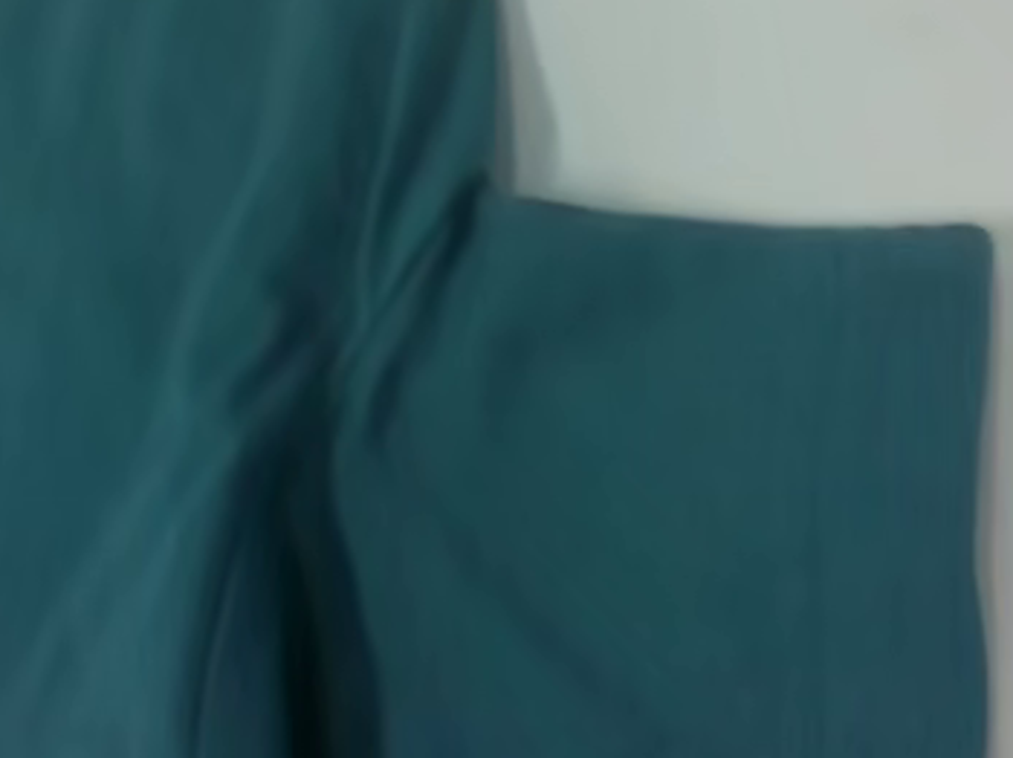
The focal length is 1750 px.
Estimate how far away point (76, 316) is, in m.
0.316
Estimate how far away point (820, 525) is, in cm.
23.7
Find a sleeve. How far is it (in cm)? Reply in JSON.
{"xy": [641, 556], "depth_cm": 24.8}
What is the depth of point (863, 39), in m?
0.264
